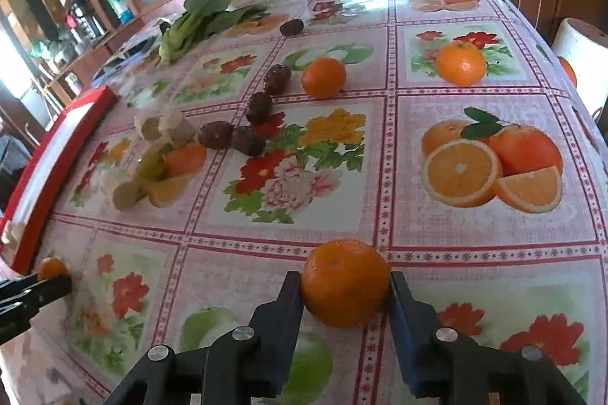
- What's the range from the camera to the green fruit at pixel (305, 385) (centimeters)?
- Close to 11.1 cm.
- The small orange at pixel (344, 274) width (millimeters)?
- I'd put it at 33 mm.
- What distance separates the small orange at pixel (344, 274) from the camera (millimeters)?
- 99 mm or so.
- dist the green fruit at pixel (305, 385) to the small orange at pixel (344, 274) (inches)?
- Close to 2.3 in.
